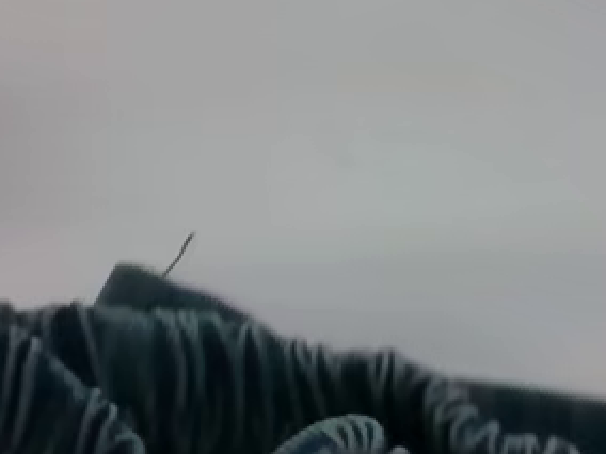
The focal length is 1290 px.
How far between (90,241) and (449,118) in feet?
0.40

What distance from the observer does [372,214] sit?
366 millimetres

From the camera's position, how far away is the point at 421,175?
38.0 centimetres

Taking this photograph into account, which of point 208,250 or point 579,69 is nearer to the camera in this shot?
point 208,250

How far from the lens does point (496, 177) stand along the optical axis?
38.3 cm

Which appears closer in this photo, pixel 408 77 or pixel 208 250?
pixel 208 250

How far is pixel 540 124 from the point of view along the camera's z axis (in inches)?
15.88

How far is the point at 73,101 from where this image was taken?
1.255 ft

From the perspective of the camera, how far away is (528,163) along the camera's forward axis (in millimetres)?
389

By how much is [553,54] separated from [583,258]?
0.09 m

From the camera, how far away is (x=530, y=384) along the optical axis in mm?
330

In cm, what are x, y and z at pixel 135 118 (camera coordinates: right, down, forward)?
(-4.9, -3.2, 38.1)

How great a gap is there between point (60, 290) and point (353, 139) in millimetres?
104

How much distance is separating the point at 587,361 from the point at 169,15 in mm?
176

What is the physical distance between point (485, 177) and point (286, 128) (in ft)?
0.20

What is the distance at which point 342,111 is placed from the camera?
395mm

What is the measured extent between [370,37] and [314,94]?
3.7 cm

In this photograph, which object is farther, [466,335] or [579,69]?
[579,69]

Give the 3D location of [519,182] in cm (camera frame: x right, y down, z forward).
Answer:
(6.5, -1.3, 38.3)

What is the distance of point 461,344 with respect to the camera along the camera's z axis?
1.104 ft

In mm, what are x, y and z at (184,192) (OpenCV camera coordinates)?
(-33, -10, 362)
